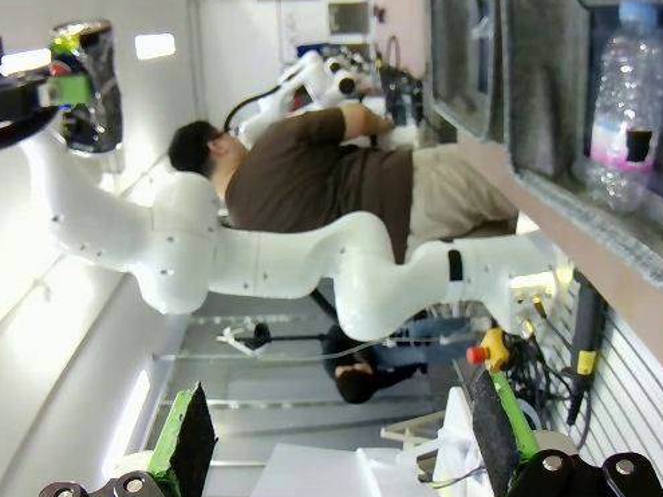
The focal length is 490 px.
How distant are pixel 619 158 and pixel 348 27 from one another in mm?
5929

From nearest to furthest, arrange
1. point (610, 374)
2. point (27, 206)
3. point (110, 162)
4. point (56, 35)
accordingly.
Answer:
point (56, 35) → point (610, 374) → point (27, 206) → point (110, 162)

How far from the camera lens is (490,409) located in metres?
0.12

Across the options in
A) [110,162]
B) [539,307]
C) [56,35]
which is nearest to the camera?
[56,35]

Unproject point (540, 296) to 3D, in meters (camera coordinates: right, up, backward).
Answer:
(0.369, -0.083, -0.810)

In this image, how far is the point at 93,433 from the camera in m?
2.56

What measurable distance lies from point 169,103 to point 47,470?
11.716 ft

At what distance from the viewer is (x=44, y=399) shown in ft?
6.89

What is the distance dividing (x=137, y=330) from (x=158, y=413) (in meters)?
0.68

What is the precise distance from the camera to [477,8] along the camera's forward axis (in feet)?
2.33

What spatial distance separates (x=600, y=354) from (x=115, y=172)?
10.735 ft

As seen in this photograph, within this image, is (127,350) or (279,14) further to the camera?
(279,14)

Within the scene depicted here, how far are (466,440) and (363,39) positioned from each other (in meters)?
5.58

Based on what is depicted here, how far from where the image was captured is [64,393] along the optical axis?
2.34 metres

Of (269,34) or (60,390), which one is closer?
(60,390)

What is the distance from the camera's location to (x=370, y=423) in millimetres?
3643

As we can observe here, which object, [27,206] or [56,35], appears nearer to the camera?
[56,35]

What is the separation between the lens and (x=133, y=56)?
11.764 ft

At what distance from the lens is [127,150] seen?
350.1cm

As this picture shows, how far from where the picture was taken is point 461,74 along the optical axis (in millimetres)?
789

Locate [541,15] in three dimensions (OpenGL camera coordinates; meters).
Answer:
(0.214, 0.237, -0.428)

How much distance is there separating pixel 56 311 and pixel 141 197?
1.56m

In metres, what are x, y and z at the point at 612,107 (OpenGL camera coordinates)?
(0.219, 0.110, -0.328)
